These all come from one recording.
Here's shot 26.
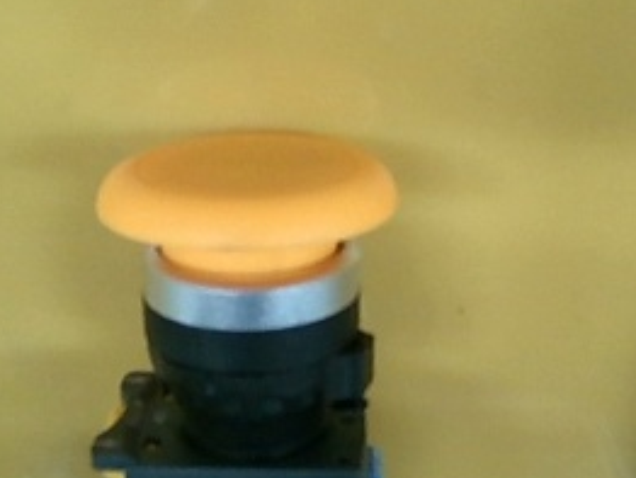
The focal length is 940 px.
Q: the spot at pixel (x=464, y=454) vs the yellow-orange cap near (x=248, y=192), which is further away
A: The spot at pixel (x=464, y=454).
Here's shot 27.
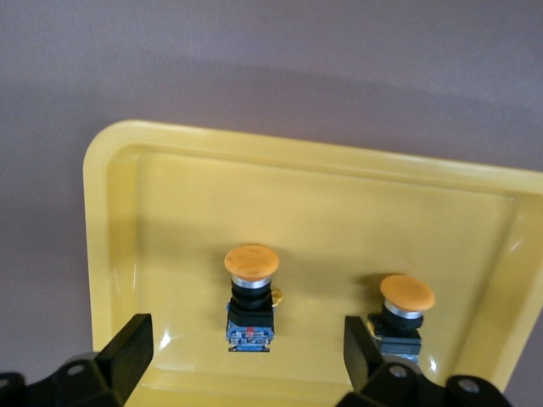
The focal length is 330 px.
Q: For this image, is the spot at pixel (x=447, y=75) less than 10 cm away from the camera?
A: No.
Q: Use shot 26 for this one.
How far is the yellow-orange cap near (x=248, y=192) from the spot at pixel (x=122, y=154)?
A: 3.1 cm.
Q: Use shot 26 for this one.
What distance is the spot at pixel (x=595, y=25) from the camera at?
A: 13.4 cm.
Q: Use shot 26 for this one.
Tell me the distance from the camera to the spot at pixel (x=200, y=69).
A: 13.7 cm.
